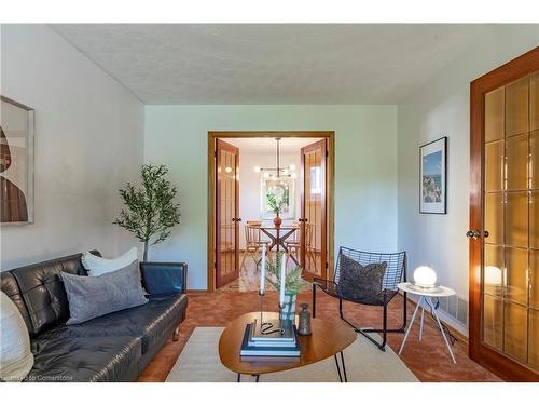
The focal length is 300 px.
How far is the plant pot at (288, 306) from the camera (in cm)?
190.2
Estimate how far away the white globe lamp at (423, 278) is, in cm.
248.9
